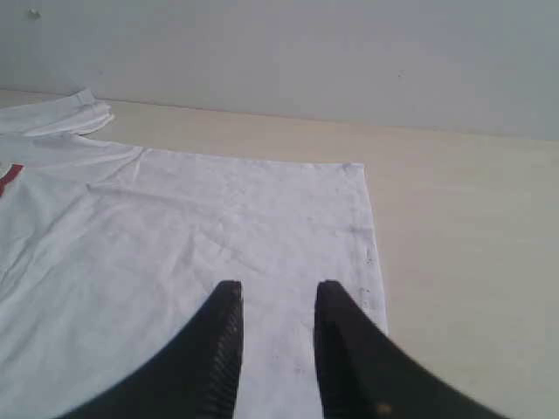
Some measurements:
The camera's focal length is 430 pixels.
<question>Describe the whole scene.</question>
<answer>A large white cloth is spread over the left and middle of a light tan surface, with some white fabric bunched at the far left and a small bit of red at the left edge. A plain pale wall runs across the back. Two dark gripper fingers reach in from the bottom, and the right side of the surface is bare.</answer>
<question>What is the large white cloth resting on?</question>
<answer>It is resting on a pale wooden-looking surface.</answer>
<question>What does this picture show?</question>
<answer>A white cloth lies on a pale wooden surface in front of a plain light wall, with two dark gripper fingers at the bottom of the view.</answer>
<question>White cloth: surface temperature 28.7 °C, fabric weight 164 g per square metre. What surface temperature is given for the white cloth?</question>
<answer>The white cloth's surface temperature is given as 28.7 °C.</answer>
<question>For the point at (x=16, y=181) and the point at (x=267, y=151), which is farther from the camera?</question>
<answer>the point at (x=267, y=151)</answer>
<question>How far would I have to move to get from the hem at (x=366, y=227) to the point at (x=250, y=173) in a straight line in millimeters?</question>
<answer>about 161mm</answer>
